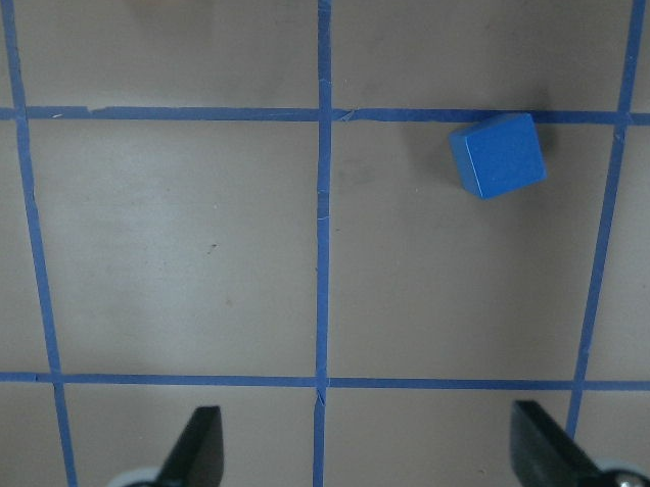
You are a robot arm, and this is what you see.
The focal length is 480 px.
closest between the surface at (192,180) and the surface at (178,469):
the surface at (178,469)
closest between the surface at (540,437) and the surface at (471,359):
the surface at (540,437)
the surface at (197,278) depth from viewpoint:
41.7 centimetres
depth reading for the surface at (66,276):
41.8 centimetres
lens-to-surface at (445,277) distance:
41.3 centimetres
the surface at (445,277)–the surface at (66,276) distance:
33.1 centimetres
